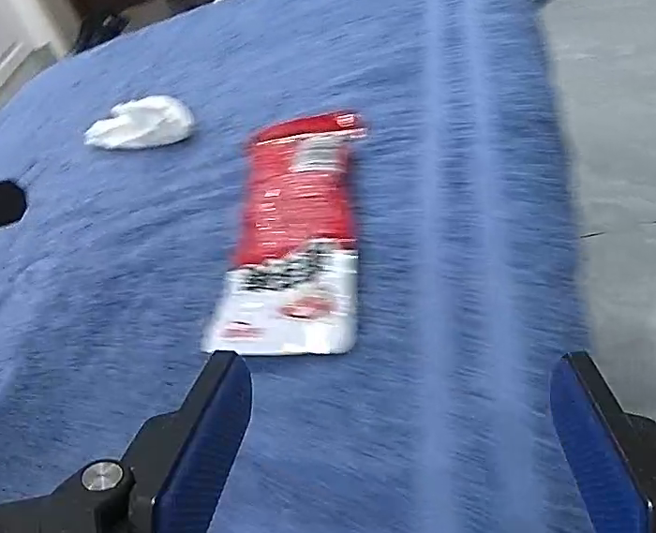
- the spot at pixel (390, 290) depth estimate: 23.2 cm
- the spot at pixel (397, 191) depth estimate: 26.8 cm
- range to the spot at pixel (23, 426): 26.1 cm
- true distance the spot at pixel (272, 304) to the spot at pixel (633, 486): 18.7 cm
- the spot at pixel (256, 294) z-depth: 25.2 cm
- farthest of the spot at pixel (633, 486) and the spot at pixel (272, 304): the spot at pixel (272, 304)
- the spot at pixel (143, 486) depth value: 7.7 cm
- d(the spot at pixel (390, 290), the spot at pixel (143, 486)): 16.5 cm
